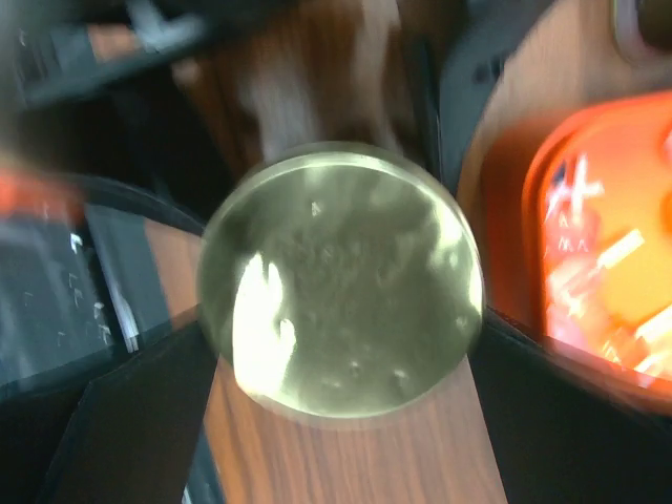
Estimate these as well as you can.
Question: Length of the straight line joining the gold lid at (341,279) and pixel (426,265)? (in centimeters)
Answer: About 2.4 cm, straight-line.

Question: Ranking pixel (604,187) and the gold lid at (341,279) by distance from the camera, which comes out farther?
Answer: Pixel (604,187) is farther.

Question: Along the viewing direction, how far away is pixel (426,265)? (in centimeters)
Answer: The camera is 11.4 cm from pixel (426,265).

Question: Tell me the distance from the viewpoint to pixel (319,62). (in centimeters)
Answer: Depth: 16.0 cm.

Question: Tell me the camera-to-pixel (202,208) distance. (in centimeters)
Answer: About 14.0 cm.

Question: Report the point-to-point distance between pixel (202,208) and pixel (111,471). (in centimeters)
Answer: Just about 8.4 cm.

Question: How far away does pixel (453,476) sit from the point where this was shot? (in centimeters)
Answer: About 21.6 cm from the camera.

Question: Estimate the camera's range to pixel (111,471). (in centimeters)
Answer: Its depth is about 8.0 cm.

